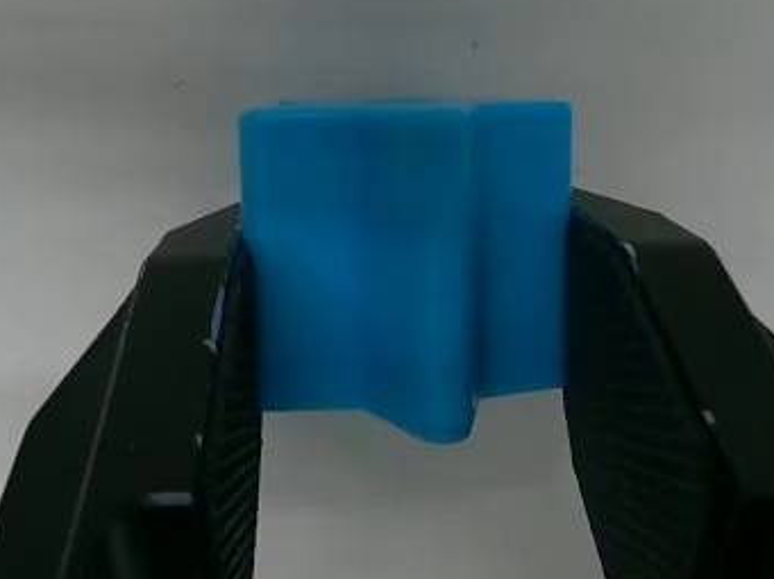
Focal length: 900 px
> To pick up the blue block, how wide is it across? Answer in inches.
about 1 inch
